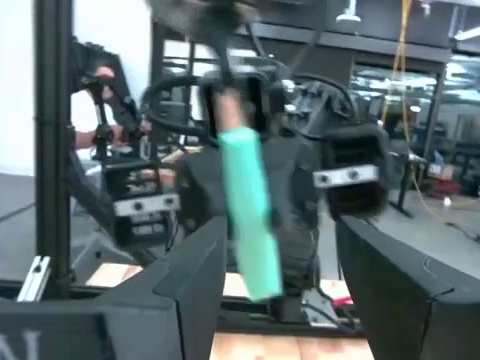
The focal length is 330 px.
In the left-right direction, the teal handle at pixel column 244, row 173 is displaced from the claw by 1.7 cm left.
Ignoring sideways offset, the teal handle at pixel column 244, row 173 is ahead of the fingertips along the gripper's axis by 4.4 cm.
